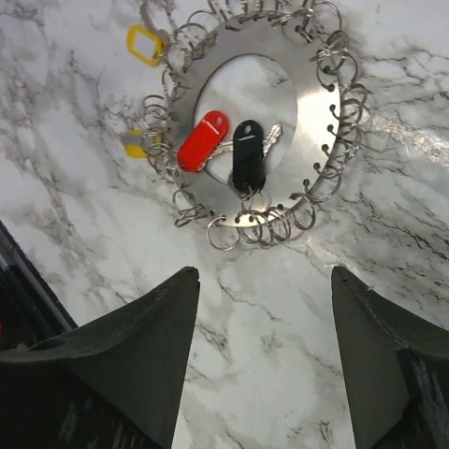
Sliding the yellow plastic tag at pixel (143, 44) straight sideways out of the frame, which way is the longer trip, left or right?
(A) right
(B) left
(A)
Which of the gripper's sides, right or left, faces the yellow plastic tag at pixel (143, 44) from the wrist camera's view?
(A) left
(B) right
(A)
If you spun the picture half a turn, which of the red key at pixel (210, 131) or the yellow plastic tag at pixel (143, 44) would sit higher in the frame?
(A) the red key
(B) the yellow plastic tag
(A)
